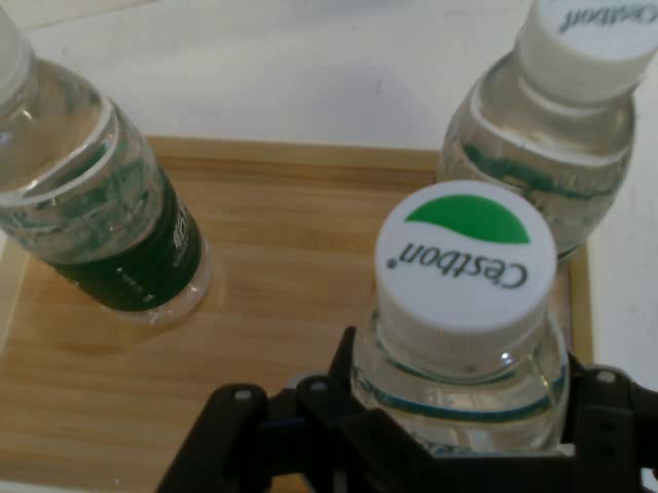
farther from camera (the surface at 256,152 vs the surface at 149,451):
The surface at 256,152
viewer distance to the tray at 289,258:
330 mm
depth reading for the surface at 265,76:
378 mm
the surface at 622,312/the surface at 130,135 farther from lens:
The surface at 622,312
measured distance the tray at 289,258 to the surface at 79,466:
142 mm
Distance (the surface at 256,152, the surface at 191,257):
89 mm
the surface at 79,466 distance to camera:
299 mm
